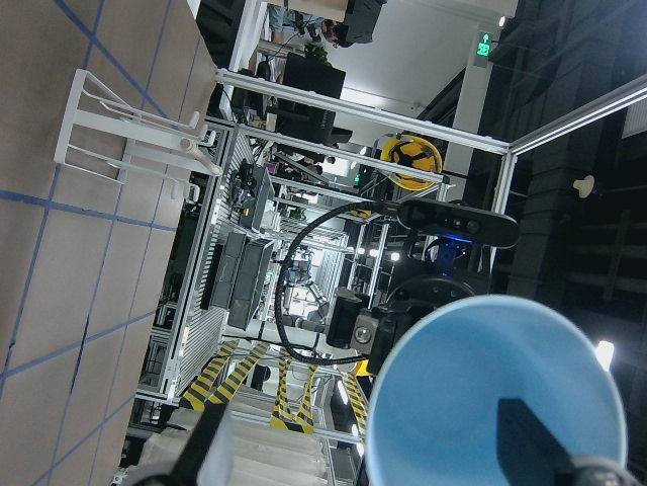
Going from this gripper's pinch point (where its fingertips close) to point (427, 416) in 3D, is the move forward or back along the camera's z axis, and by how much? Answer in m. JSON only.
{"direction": "forward", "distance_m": 0.040}

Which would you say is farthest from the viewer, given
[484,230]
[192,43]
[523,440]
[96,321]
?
[192,43]

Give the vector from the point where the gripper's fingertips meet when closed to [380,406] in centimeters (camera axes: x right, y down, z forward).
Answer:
(1.0, 1.0, 3.7)

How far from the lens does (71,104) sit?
2.069ft

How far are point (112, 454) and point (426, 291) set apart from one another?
1.245 m

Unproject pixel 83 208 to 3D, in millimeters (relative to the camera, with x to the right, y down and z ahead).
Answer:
(-389, -59, 752)

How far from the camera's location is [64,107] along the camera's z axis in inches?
24.71

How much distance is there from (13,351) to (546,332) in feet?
2.323

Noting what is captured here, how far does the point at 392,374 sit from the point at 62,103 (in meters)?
0.616

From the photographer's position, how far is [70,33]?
0.597m

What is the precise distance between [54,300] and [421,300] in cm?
64.3

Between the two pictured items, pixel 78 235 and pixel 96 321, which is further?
pixel 96 321

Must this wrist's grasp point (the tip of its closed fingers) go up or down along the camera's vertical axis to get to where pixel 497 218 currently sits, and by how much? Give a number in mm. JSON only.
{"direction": "up", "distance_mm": 76}

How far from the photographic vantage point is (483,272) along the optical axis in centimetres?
34.2

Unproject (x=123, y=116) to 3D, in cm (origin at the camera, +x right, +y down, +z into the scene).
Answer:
(-35.1, -22.2, 81.4)

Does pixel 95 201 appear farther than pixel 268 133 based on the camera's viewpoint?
No

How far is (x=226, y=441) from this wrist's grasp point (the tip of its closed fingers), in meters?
0.047

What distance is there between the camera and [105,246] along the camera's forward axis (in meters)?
0.878

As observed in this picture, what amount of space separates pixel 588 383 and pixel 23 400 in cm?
78.9

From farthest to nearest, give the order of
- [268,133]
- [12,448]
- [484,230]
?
1. [268,133]
2. [12,448]
3. [484,230]

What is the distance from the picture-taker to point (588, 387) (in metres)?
0.178

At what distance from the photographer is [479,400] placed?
0.656ft

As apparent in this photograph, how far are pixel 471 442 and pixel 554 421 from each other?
0.034 metres

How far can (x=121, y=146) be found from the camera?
2.752ft

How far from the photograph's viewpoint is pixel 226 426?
0.139 metres

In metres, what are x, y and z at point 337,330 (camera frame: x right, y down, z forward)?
(0.006, 0.048, 0.264)

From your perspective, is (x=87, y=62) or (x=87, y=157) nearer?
(x=87, y=62)
